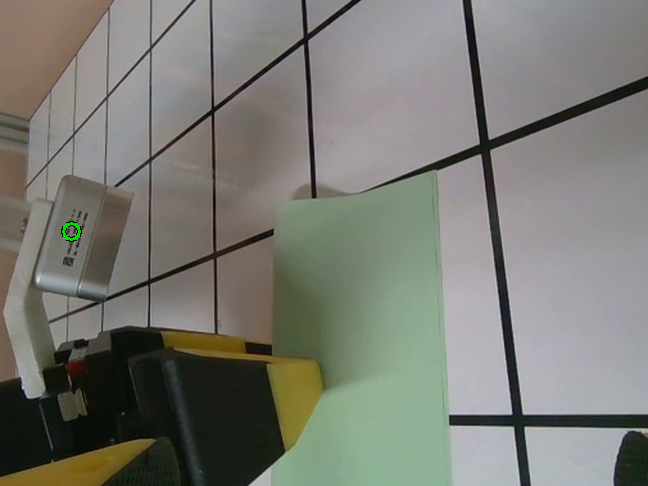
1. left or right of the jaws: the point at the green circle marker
Left for the point at the green circle marker.
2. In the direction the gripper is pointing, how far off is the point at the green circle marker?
Around 3.8in to go.
